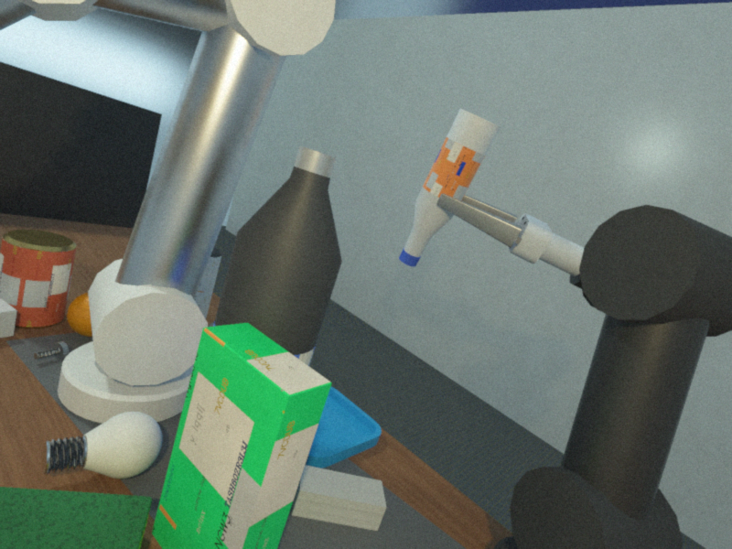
<question>the depth at the bulb near (108, 447)? Answer in centimeters. Just the number.</question>
<answer>34.0</answer>
<question>Which one is more distant from the lens: the box near (239, 443) or the bottle near (448, 178)?</question>
<answer>bottle</answer>
<question>Tell me how far it is between the bottle near (448, 178) and the bulb near (108, 447). Answer in centimeters. Just the number.</question>
<answer>48.3</answer>
<question>Please give distance of the can near (36, 275) from the spot at (307, 496). Answer in centimeters. Just the number.</question>
<answer>41.9</answer>
